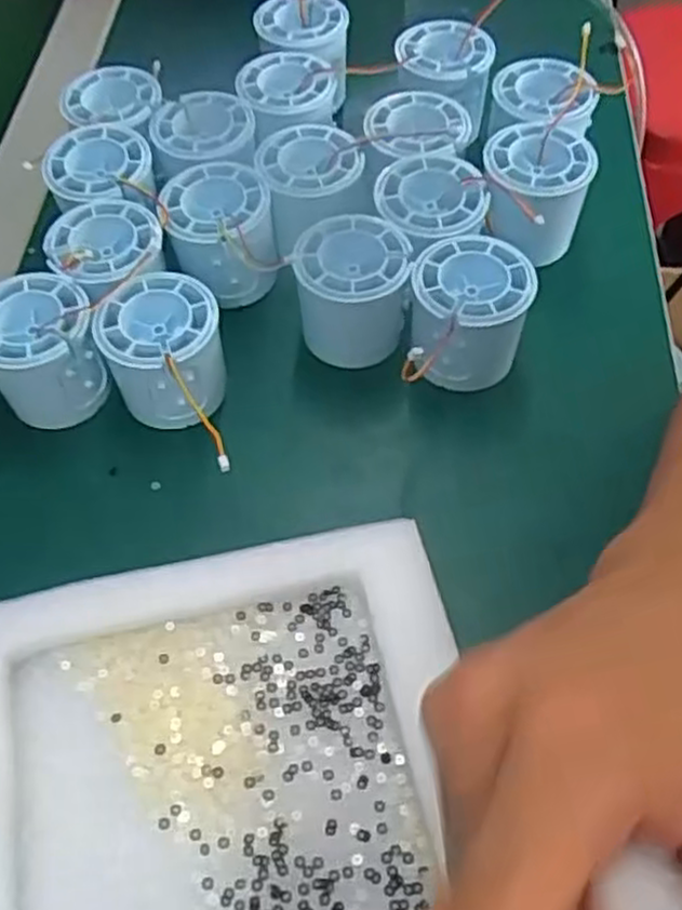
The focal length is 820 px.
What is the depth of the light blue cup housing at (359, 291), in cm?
40.4
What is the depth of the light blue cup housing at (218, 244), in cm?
42.6
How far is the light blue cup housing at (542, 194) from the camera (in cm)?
43.5
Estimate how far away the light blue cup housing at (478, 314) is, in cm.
39.6
